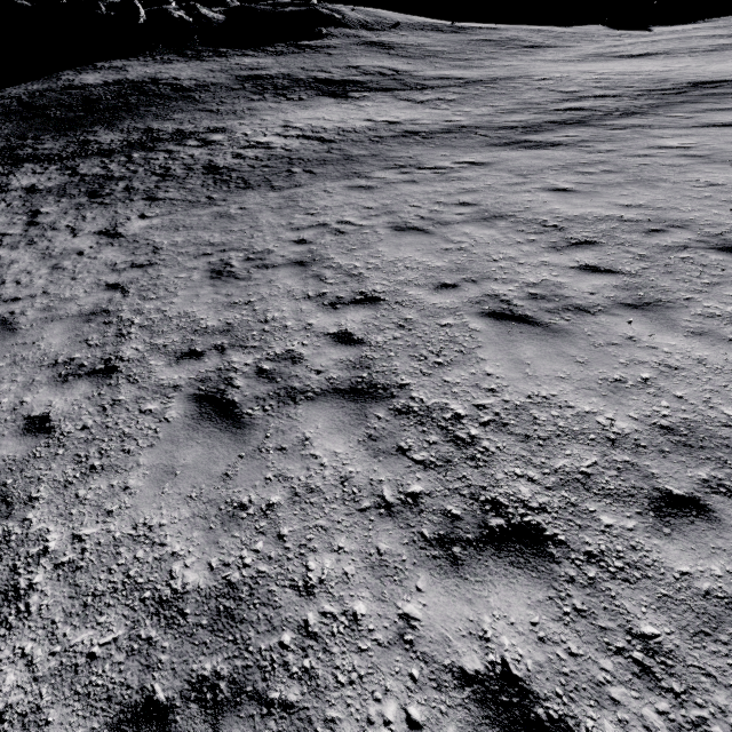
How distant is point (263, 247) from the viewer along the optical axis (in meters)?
8.42

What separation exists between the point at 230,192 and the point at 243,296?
25.8 ft

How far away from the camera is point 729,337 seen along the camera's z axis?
4285 millimetres

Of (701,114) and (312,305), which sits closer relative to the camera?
(312,305)

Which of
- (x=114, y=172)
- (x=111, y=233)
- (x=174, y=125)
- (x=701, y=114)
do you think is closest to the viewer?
(x=111, y=233)

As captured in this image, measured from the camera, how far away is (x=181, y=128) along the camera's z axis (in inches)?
873

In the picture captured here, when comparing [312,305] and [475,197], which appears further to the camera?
[475,197]

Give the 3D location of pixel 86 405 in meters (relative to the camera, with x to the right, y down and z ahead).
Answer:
(-3.72, 0.53, 4.88)

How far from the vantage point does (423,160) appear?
1307 cm

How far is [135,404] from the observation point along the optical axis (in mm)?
4758

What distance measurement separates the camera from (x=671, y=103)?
15.6 meters

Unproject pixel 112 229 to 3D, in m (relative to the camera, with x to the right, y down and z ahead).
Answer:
(-7.70, -4.15, 11.12)

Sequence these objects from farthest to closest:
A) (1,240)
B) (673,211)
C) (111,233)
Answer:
(1,240) → (111,233) → (673,211)

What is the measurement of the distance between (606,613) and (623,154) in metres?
12.7

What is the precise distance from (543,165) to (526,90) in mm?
16450

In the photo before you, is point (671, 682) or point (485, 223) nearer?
point (671, 682)

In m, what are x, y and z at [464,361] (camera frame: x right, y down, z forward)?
(1.23, -0.05, 4.55)

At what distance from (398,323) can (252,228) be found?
620cm

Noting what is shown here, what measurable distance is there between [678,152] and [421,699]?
45.8 ft

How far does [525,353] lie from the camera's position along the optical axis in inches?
178

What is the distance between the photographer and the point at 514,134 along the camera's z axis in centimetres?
1450

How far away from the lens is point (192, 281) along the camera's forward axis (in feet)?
24.5

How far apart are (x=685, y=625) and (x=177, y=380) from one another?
555 centimetres
